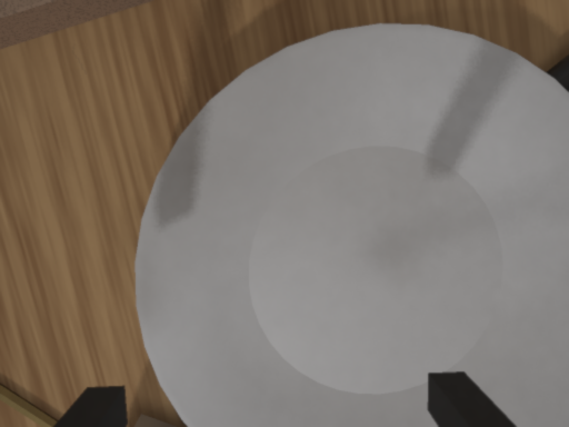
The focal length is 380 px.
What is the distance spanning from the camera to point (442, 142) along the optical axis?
0.16 metres

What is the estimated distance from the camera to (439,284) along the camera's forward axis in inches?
6.78

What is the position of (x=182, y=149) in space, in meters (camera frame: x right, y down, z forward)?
(-0.038, -0.024, 0.145)

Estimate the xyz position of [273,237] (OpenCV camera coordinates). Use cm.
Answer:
(-0.5, 1.1, 16.9)

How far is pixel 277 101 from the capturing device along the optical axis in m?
0.15

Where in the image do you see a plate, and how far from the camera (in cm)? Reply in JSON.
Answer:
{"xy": [363, 237], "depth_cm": 16.9}

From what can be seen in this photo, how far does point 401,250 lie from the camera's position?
17.0 centimetres

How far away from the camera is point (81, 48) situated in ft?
0.53

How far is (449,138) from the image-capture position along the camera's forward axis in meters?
0.16

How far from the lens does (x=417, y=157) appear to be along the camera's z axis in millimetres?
165

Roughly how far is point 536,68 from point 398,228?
0.08 m

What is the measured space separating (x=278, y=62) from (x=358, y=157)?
0.05 meters

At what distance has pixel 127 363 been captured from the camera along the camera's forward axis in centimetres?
18.0

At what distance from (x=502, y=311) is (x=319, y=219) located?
0.306 feet

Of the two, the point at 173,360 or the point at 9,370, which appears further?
the point at 9,370

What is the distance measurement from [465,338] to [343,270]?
0.213 ft
